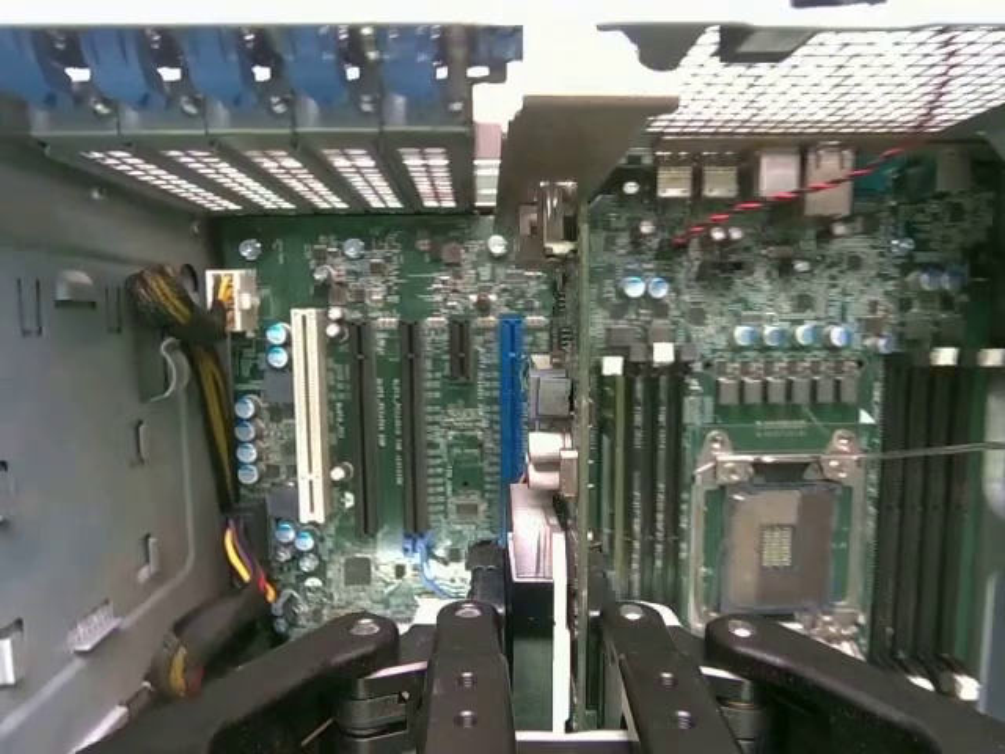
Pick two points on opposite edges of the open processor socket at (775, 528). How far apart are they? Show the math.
True size ~ 7.8 cm
Edges: (690, 528), (864, 528)
Size in pixels = 864 - 690 = 174 px
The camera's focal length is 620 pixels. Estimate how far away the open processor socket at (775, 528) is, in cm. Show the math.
Depth = focal length * true size / size in pixels = 620 * 7.8 / 174 = 27.8 cm
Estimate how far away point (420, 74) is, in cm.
13.3
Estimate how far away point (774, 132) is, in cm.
21.7
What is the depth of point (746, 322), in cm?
25.8
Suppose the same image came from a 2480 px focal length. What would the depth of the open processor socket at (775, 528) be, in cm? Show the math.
Depth = focal length * true size / size in pixels = 2480 * 7.8 / 174 = 111.2 cm
